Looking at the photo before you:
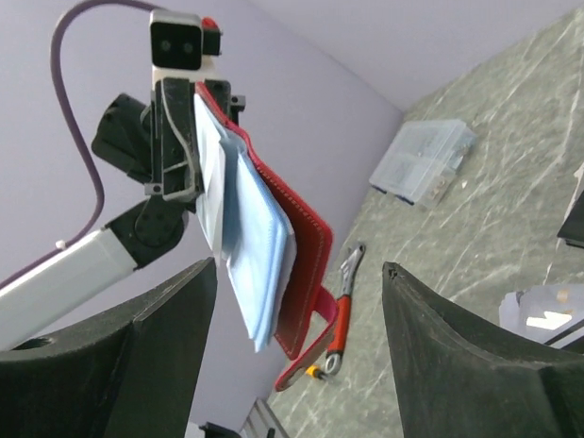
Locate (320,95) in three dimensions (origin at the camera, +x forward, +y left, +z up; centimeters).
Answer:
(90.3, -6.3, 27.2)

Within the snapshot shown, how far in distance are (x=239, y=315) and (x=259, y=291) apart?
636 millimetres

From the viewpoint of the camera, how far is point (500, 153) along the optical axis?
0.521 meters

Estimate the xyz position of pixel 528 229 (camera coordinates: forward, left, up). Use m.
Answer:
(0.410, -0.245, -0.011)

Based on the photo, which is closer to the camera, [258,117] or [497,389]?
[497,389]

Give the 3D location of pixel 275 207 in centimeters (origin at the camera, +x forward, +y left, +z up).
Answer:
(18.6, 0.7, 0.5)

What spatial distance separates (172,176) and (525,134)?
42.7 cm

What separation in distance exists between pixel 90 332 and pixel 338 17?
0.825 metres

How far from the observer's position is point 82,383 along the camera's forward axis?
0.066 m

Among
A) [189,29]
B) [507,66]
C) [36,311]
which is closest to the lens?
[189,29]

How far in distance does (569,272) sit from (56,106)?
83.4 centimetres

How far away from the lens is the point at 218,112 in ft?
0.780

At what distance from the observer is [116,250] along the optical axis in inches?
16.54

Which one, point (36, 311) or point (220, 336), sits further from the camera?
point (220, 336)

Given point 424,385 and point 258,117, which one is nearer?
point 424,385

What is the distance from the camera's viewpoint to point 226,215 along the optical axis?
24.2 centimetres

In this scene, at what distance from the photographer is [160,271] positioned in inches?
30.87

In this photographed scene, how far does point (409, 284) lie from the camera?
11.4 centimetres

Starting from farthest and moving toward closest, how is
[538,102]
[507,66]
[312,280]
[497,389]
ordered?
[507,66] > [538,102] > [312,280] > [497,389]

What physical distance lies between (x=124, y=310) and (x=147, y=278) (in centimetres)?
72.1

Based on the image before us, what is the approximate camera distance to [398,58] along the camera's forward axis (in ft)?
2.655

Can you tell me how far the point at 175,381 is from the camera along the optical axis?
0.108 meters

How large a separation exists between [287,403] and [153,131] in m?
0.535
